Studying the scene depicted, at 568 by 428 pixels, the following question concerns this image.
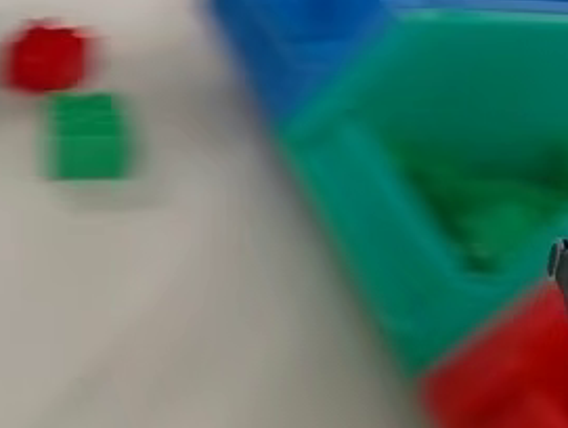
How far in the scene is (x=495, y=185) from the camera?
1.002 feet

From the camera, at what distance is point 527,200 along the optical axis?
0.976ft

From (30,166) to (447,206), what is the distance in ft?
0.508

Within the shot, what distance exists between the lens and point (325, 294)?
274mm

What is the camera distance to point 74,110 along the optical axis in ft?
1.022

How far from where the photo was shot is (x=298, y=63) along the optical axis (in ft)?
1.029

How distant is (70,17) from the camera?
41.9 centimetres

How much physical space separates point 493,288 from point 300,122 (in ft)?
0.347

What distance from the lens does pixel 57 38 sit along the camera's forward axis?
1.161ft

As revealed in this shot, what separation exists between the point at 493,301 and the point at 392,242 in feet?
0.138

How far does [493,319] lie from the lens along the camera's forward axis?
0.678 ft

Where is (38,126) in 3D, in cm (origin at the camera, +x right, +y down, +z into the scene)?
(-10.0, -3.6, 33.4)

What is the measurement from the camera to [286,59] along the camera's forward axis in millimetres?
322

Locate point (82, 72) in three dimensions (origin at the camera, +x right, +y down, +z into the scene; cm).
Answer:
(-8.8, -6.2, 35.6)

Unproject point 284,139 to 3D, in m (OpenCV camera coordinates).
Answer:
(0.000, -0.027, 0.296)
